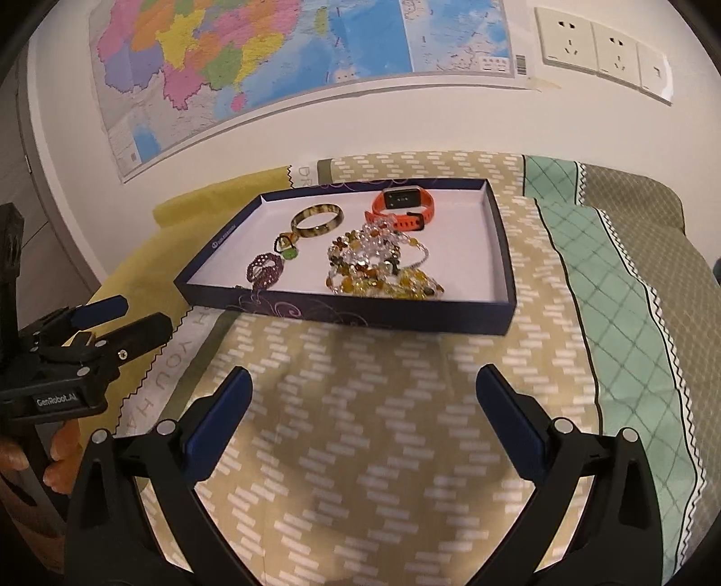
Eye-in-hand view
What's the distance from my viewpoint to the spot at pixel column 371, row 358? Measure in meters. About 0.172 m.
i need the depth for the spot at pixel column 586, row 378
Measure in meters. About 0.122 m.
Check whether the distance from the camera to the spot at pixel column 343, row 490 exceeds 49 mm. Yep.
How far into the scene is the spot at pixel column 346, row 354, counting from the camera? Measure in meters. About 0.178 m.
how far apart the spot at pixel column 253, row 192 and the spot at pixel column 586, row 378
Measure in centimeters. About 49.4 cm.
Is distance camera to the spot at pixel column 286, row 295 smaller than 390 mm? Yep.
